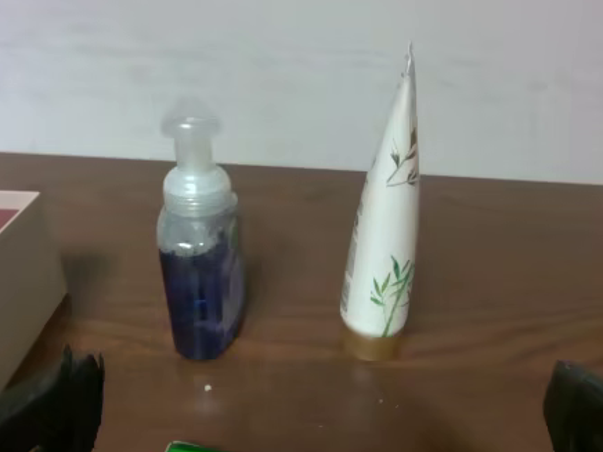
**The white cap at pixel (x=198, y=196) is the target. Which way does the white tube have to move in the image to reach it, right or left?**
left

**Does the white tube come in narrower than 5 cm?**
yes

**On screen, must the white cap at pixel (x=198, y=196) move down or up to reach the white tube?**
down

